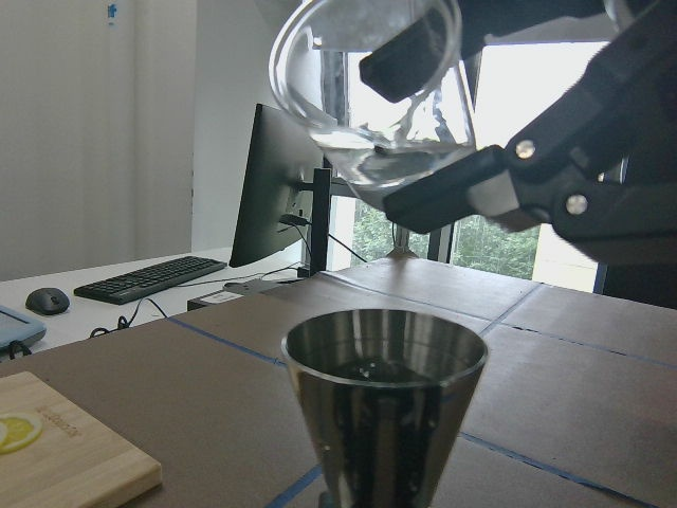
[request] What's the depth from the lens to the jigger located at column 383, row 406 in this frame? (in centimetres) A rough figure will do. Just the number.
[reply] 10
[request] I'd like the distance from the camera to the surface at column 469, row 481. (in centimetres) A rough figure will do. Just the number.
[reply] 44
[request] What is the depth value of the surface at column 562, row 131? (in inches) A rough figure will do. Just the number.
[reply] 4
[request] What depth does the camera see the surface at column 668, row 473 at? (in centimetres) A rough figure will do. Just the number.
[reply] 47
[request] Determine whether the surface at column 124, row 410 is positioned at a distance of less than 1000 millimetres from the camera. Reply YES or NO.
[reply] YES.
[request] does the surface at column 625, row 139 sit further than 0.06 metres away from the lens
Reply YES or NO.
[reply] YES.
